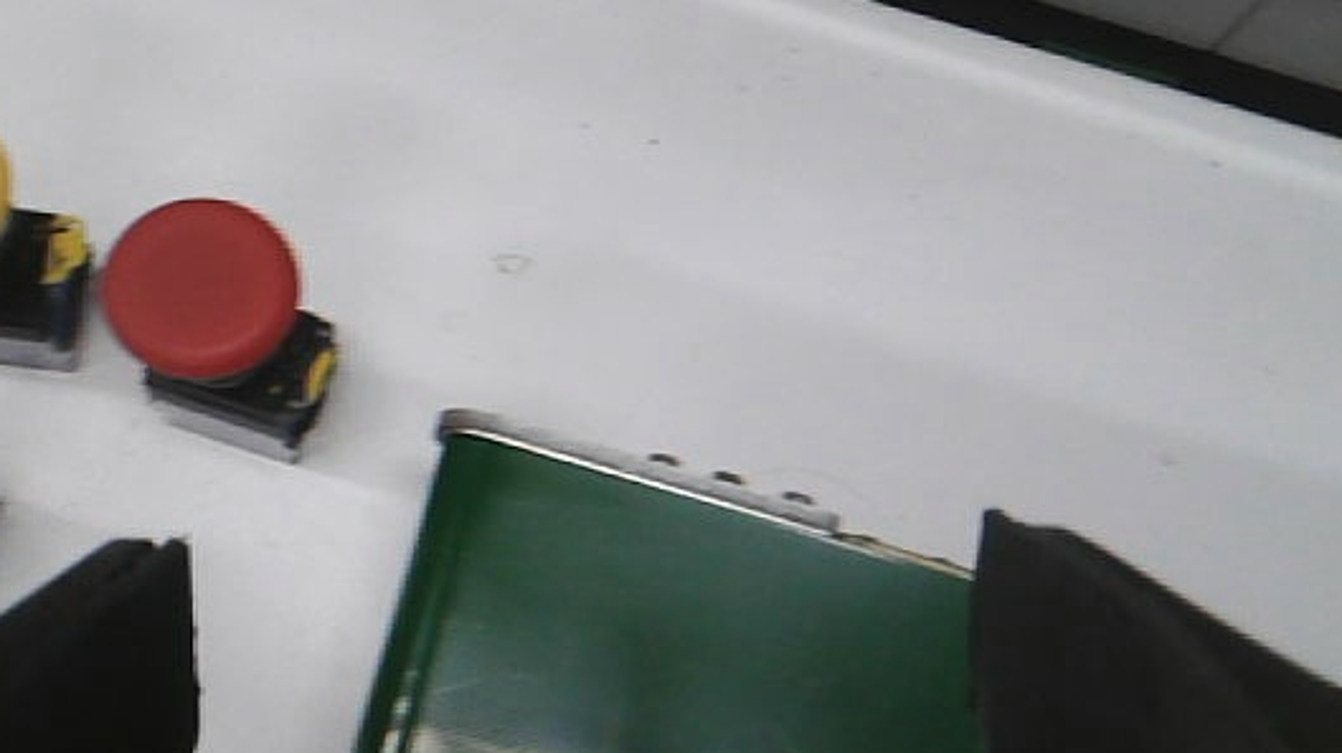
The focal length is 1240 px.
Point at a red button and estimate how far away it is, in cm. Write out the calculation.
Position in the image: (204, 282)
Edges: (102, 290), (298, 290)
Apparent span = 298 - 102 = 196 px
Physical span ≈ 3.7 cm
Depth = focal length * physical span / apparent span = 1240 * 3.7 / 196 = 23.4 cm
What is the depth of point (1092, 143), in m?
0.366
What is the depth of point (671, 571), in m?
0.239
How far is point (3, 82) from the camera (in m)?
0.335
